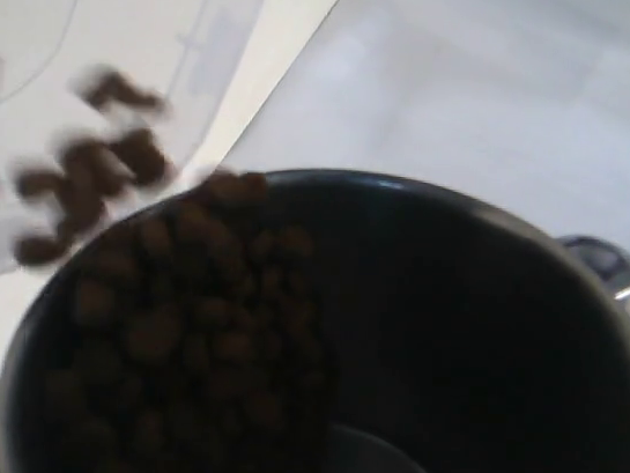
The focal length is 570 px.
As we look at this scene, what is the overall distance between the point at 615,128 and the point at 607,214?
0.215ft

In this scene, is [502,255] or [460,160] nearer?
[502,255]

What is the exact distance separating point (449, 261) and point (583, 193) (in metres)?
0.361

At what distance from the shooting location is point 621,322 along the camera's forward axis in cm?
8.6

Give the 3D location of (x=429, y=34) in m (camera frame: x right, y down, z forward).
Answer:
(0.099, -0.175, 0.491)

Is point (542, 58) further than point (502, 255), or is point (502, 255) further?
point (542, 58)

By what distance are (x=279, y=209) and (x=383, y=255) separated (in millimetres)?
23

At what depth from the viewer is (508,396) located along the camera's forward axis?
0.105 metres

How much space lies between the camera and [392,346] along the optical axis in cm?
12.2

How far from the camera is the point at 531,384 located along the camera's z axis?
101 mm

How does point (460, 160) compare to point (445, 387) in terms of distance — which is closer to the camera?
point (445, 387)

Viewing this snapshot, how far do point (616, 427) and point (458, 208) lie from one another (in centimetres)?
4.1

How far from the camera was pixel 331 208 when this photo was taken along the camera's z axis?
4.40 inches

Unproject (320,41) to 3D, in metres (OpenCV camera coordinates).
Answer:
(0.005, -0.180, 0.518)

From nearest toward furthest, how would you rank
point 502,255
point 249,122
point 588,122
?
point 502,255 → point 588,122 → point 249,122

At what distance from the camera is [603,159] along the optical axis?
424 mm

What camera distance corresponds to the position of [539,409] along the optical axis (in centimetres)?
9.9

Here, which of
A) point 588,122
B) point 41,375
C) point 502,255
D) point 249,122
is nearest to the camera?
point 41,375

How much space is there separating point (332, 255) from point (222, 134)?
1.254 ft

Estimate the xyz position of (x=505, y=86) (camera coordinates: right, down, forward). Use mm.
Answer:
(153, -121, 459)

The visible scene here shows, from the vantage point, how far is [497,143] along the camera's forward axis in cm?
45.1

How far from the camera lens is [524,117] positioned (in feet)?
1.474

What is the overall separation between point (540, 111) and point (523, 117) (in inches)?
0.51
